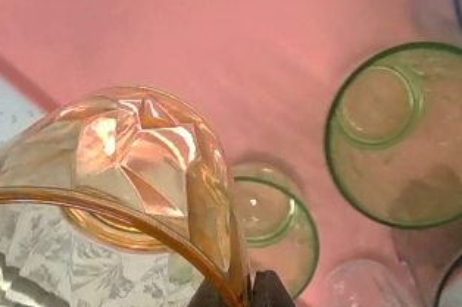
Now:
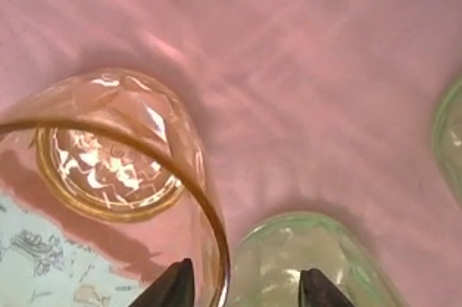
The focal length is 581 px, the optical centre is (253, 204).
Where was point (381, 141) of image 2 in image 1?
[300, 115]
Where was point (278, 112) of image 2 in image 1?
[237, 97]
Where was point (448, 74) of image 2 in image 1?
[336, 73]
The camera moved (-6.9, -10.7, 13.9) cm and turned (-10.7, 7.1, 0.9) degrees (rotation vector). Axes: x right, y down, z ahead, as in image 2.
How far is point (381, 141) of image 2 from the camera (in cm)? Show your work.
Same point in image 1: (300, 115)
Lens distortion: small
Without the rotation = (300, 115) rotated by (10.7, -7.1, -0.9) degrees = (226, -1)
Shift in x = 226 - 381 = -155 px
Pixels from centre = 226 - 253 = -27 px
Depth = (focal length * move right - pixels from centre * move ahead) / shift = (581 * (-6.9) - (-27) * 13.9) / (-155) = (-4008.9 - (-375.3)) / (-155) = -3633.6 / (-155) = 23.4 cm
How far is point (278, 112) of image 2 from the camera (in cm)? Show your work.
Same point in image 1: (237, 97)
Lens distortion: small
Without the rotation = (237, 97) rotated by (10.7, -7.1, -0.9) degrees = (159, -22)
Shift in y = -22 - 112 = -134 px
Pixels from centre = -22 - 204 = -226 px
Depth = (focal length * move down - pixels from centre * move ahead) / shift = (581 * (-10.7) - (-226) * 13.9) / (-134) = (-6216.7 - (-3141.4)) / (-134) = -3075.3 / (-134) = 23.0 cm
